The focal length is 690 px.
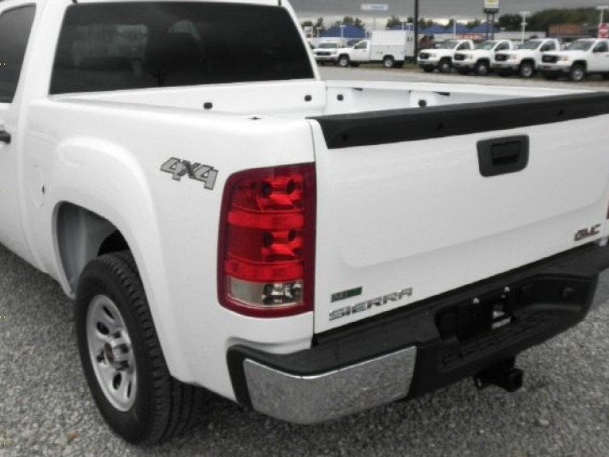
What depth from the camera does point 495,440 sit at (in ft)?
9.72

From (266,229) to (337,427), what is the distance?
4.44 ft

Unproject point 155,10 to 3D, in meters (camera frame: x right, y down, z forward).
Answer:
(-0.81, -1.19, 3.70)

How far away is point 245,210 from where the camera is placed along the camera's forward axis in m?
2.03

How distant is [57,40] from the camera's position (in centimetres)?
335

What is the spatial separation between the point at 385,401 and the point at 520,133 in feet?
3.53

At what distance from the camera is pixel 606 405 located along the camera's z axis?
10.7 feet

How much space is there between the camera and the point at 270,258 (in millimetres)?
2050

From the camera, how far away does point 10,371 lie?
3462 mm

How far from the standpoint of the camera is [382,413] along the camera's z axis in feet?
10.3

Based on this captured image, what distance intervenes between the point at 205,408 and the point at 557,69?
30.0 m

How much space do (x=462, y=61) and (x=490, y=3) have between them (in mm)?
47911

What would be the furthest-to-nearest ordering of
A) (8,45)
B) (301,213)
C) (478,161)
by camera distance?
(8,45) > (478,161) > (301,213)

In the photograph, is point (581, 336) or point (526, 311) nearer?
point (526, 311)

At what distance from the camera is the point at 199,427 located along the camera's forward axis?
3.00 metres

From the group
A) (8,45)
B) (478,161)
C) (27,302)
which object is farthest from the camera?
(27,302)

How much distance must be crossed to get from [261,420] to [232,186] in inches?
56.4

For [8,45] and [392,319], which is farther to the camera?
[8,45]

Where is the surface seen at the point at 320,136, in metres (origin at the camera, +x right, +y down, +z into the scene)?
(0.05, -0.27, 2.01)

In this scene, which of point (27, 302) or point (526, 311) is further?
point (27, 302)

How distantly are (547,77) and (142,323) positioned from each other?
31872mm

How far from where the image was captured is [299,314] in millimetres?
2109

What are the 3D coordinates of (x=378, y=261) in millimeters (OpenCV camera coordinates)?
(234, 106, 2223)
